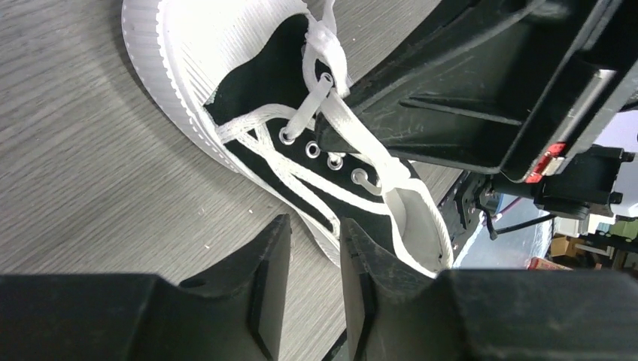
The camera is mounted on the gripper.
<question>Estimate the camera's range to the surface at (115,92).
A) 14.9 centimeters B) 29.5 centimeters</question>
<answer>A</answer>
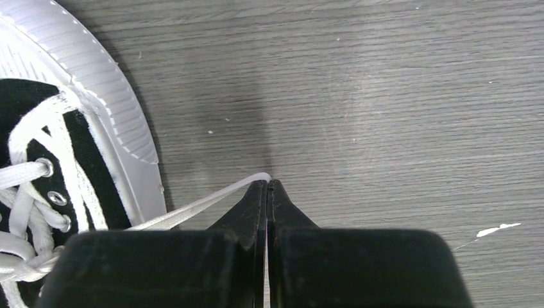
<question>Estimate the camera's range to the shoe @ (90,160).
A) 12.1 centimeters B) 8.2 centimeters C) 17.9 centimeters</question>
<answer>A</answer>
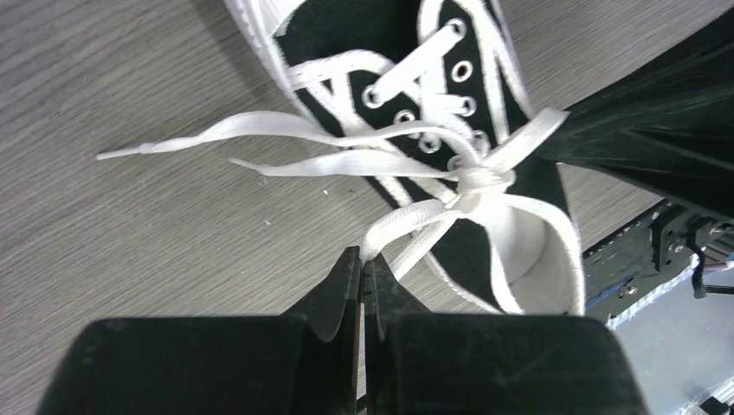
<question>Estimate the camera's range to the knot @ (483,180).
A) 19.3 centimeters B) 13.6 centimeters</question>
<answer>B</answer>
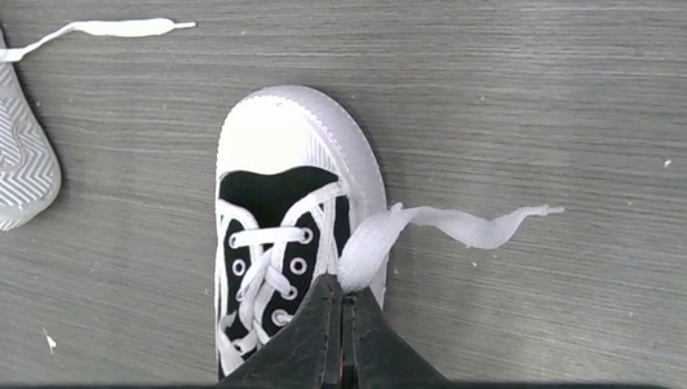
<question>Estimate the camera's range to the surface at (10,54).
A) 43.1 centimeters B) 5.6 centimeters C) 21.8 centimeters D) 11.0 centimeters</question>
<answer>A</answer>
